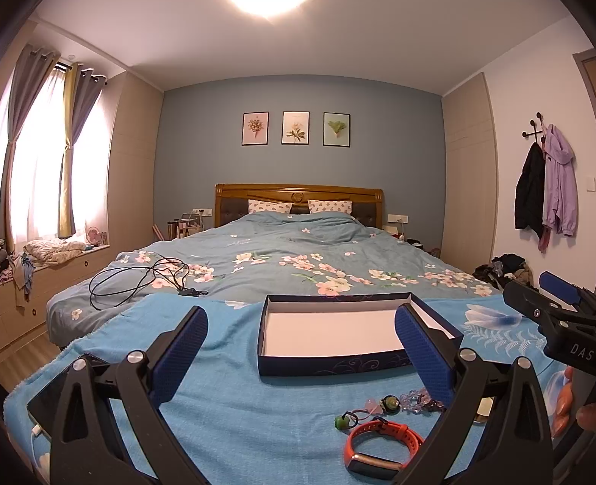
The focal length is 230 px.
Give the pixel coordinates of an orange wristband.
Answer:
(382, 448)

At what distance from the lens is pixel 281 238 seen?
4.590ft

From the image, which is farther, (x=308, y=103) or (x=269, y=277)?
(x=308, y=103)

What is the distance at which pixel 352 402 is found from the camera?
20.7cm

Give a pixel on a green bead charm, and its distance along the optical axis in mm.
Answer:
[342,421], 173 mm

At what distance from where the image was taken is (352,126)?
231.9 centimetres

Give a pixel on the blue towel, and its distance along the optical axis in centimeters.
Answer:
[230,414], 18.1 centimeters

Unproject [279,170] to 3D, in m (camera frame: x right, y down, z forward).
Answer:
(-0.197, -0.775, 2.439)

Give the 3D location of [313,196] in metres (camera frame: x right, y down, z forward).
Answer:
(0.164, -0.480, 2.383)

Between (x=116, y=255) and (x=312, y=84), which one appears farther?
(x=312, y=84)

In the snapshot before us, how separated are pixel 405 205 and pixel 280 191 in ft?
4.621

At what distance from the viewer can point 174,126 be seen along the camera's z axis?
7.811 ft

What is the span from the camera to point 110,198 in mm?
1772

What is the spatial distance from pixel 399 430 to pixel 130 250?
9.297 ft

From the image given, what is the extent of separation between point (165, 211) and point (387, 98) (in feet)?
9.983

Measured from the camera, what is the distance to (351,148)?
2.364 metres

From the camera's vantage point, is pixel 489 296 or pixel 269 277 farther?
pixel 269 277

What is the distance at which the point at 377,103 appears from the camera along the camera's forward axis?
2252 millimetres

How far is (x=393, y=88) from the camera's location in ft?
7.227

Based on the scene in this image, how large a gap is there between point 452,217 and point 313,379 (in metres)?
2.697
